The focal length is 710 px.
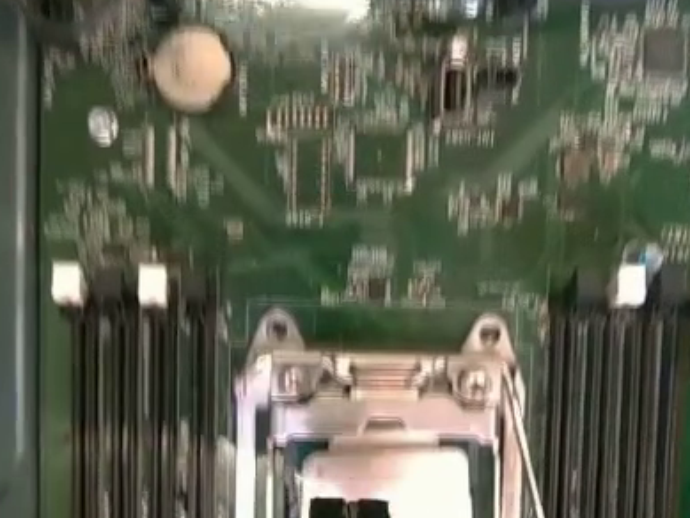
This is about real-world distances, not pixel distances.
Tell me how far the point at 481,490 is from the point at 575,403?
0.034m

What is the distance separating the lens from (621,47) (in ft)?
0.612

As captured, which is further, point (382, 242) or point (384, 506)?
point (382, 242)

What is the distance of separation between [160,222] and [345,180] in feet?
0.162

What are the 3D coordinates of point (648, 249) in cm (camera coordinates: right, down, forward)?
(7.7, -0.2, 18.1)

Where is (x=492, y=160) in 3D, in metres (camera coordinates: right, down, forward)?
(0.038, -0.026, 0.186)

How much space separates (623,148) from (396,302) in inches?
2.84

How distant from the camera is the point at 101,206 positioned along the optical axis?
180mm

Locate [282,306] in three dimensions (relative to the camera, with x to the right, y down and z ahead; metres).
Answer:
(-0.016, 0.012, 0.184)

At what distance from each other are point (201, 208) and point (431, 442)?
0.084m

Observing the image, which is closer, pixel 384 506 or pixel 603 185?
pixel 384 506

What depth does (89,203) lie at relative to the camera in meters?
0.180

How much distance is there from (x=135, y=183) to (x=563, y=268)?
0.114 m

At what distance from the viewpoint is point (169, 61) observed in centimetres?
17.4

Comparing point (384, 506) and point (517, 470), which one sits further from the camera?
point (517, 470)

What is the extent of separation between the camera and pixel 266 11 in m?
0.181

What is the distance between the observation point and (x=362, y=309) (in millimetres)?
185

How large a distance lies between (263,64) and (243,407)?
0.089 m

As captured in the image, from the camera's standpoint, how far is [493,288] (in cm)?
18.7

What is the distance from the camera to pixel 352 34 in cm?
18.2

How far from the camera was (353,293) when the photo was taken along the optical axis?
0.185 metres
